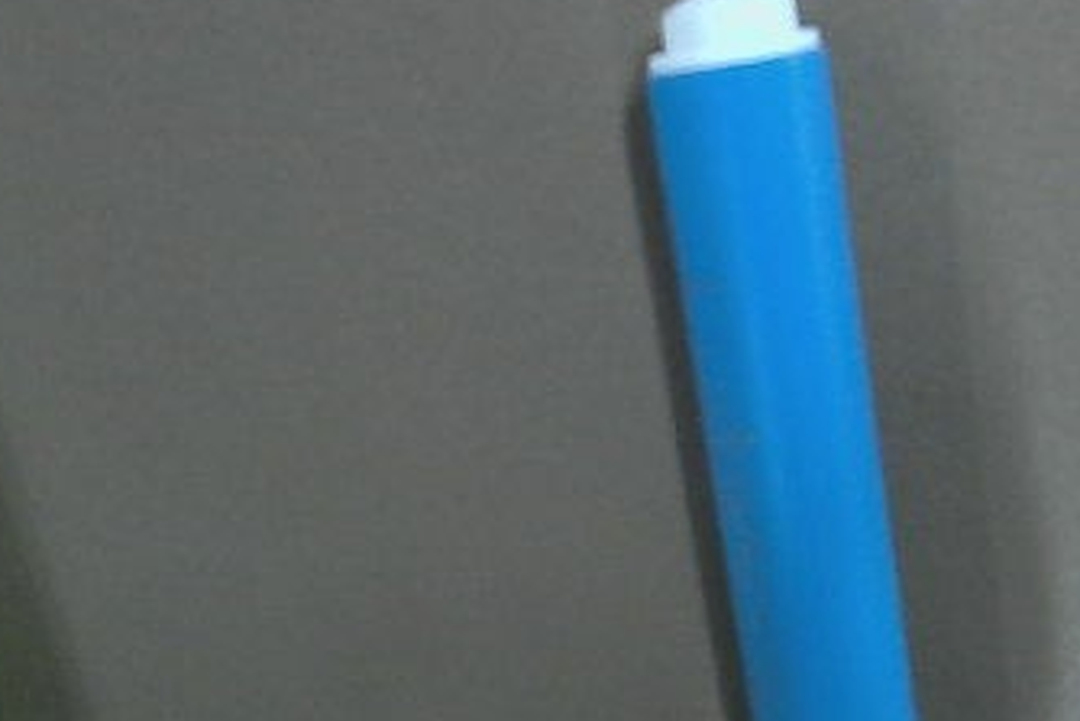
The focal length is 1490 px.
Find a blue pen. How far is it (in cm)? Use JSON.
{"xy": [735, 75], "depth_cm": 12.5}
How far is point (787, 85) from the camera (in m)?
0.126
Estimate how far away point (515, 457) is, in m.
0.144
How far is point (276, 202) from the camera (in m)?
0.138
